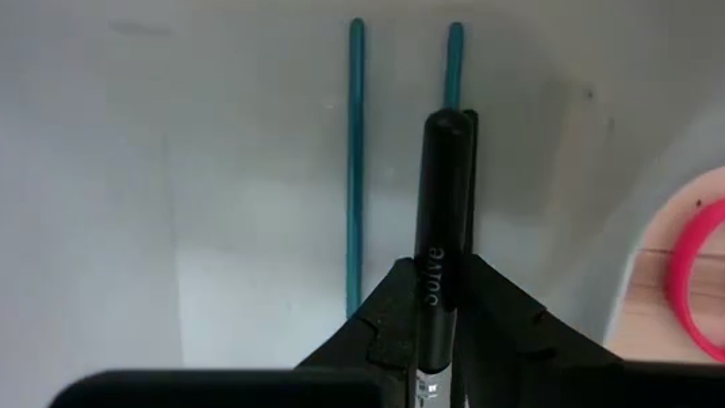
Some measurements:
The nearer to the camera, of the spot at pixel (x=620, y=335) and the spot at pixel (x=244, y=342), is the spot at pixel (x=620, y=335).
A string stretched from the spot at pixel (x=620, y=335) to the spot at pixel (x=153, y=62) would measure 17.5 cm.
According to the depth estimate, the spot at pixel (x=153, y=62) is 14.3 cm from the camera.
